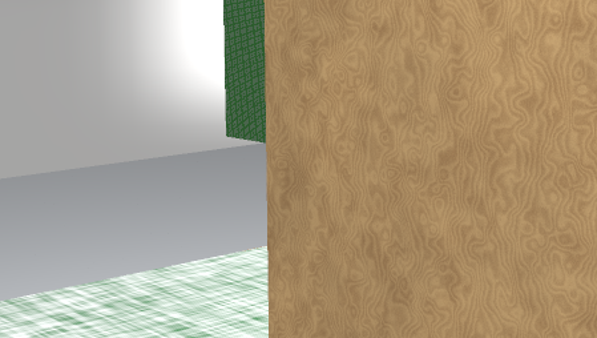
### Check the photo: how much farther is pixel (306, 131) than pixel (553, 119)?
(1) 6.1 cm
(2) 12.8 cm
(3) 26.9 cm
2

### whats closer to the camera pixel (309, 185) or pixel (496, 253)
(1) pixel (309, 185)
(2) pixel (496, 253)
2

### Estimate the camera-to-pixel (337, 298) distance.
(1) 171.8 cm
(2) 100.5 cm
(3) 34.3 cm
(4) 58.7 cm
4

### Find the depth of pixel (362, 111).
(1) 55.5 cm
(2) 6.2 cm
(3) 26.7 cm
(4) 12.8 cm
1

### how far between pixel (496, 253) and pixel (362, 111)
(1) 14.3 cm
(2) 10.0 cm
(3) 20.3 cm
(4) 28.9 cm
2

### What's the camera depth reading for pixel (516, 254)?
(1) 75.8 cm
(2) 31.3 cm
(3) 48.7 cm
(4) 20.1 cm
3

